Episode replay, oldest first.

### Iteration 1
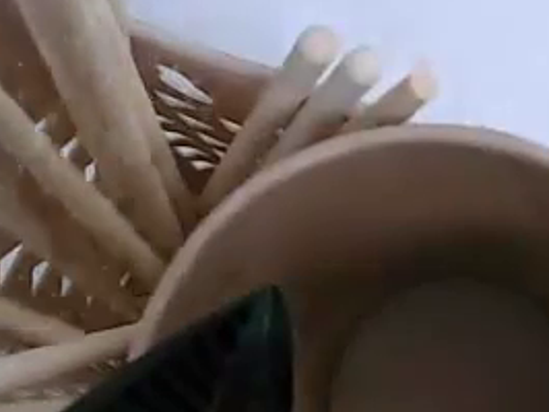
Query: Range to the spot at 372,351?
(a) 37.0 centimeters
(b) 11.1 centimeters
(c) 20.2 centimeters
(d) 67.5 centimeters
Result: c

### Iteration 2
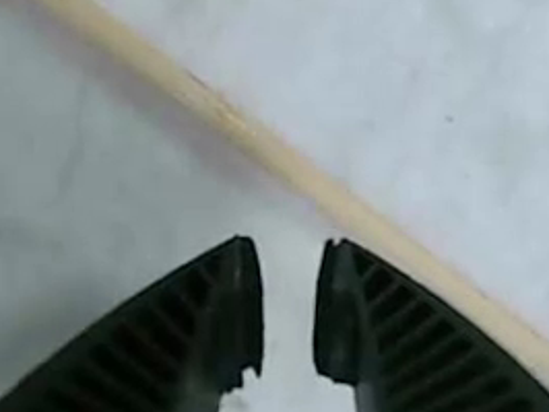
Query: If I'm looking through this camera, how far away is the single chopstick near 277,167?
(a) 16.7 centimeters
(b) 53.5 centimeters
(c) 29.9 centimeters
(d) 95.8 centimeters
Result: a

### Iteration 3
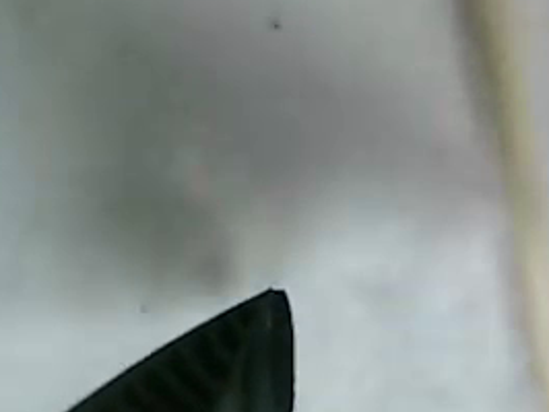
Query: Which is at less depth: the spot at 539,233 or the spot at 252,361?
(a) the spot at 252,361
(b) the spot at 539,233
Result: a
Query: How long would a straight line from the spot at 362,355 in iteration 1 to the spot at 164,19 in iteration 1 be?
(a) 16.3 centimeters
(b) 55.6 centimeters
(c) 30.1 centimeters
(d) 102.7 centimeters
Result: a
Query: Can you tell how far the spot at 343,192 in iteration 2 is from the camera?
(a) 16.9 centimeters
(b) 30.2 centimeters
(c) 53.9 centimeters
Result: a
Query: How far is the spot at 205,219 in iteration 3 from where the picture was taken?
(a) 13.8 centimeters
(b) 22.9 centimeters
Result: a
